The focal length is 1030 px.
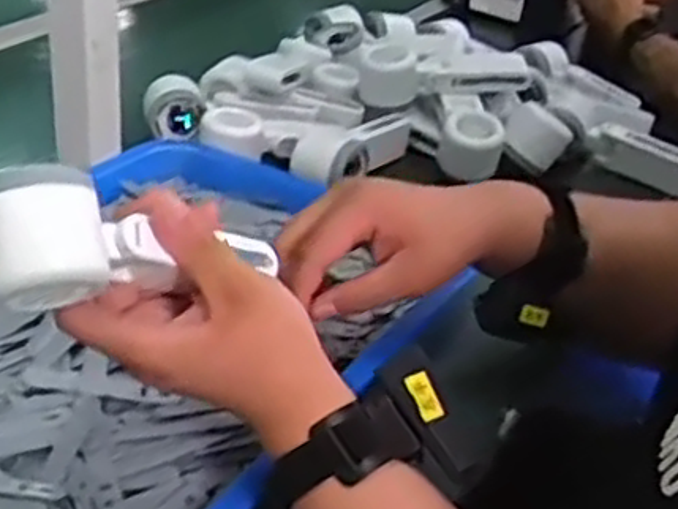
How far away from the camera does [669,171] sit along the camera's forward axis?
1.033 metres

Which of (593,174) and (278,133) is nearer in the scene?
(278,133)

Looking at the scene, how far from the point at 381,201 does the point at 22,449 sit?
0.254 m

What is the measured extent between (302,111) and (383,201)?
0.427 m

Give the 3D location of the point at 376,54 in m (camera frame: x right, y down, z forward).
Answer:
(0.037, -0.199, 1.039)

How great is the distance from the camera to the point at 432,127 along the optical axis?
1025 millimetres

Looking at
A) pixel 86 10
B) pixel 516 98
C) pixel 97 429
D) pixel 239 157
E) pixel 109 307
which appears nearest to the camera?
pixel 109 307

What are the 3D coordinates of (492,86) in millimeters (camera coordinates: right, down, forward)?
(151, -166, 1030)

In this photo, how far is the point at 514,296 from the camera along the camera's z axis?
69.3 cm

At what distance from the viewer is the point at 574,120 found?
3.551 feet

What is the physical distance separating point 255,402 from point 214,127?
475 mm

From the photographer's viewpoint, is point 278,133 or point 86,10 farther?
point 278,133

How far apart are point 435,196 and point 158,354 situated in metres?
0.208

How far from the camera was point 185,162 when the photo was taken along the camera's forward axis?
35.52 inches

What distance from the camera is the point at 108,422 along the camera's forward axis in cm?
58.8

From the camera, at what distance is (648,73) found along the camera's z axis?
50.92 inches

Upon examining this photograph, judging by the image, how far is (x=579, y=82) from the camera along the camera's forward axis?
3.790 ft

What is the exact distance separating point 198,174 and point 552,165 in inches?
14.39

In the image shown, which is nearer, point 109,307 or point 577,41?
point 109,307

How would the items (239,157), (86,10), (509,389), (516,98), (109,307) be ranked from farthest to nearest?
(516,98) → (239,157) → (86,10) → (509,389) → (109,307)

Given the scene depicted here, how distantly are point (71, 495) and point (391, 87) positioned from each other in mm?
624

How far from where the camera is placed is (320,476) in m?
0.504

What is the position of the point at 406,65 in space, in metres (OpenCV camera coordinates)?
(0.067, -0.188, 1.036)
